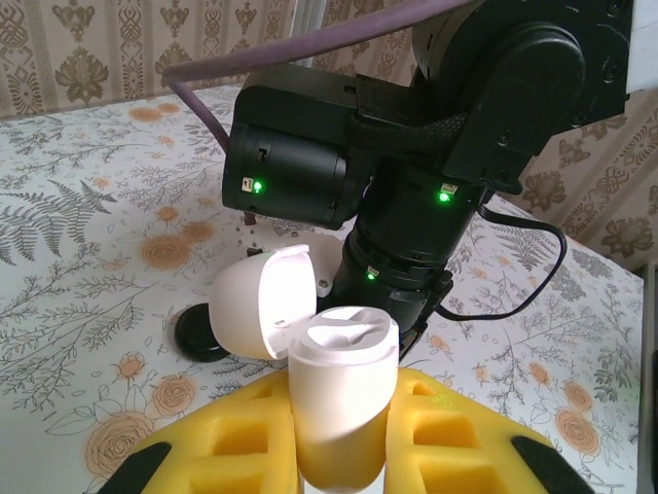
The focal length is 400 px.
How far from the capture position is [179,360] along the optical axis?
0.296 meters

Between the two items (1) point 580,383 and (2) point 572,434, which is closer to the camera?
(2) point 572,434

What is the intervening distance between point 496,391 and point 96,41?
622 millimetres

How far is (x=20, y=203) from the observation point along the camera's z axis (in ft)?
1.199

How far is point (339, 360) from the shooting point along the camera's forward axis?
0.068 meters

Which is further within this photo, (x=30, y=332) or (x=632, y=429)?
(x=632, y=429)

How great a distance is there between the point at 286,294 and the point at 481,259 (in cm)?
46.3

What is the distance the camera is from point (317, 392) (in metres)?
0.069

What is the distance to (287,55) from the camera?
0.453 ft

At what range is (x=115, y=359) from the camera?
283 millimetres

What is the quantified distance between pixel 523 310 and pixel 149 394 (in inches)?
15.22

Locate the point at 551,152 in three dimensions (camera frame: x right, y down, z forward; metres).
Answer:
(0.351, -0.152, 0.636)

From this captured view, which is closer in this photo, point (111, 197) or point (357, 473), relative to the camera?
point (357, 473)

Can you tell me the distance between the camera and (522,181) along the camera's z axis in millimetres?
679

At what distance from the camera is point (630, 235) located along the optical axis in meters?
0.618

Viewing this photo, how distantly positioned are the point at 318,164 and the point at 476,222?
1.450 feet

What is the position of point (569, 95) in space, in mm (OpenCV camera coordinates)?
(81, -52, 135)
